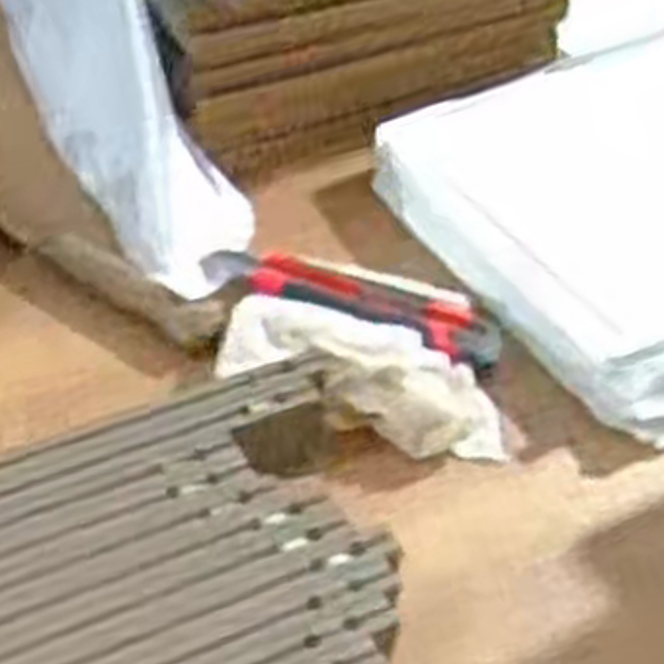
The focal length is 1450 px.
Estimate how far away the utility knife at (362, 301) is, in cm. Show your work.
Edges: (218, 257), (500, 351)
Physical size parallel to the image plane ≈ 16.3 cm
Size in pixels = √((500 - 218)² + (351 - 257)²) = 297 px
Distance from the camera = focal length × physical size / size in pixels = 1450 × 16.3 / 297 = 79.6 cm
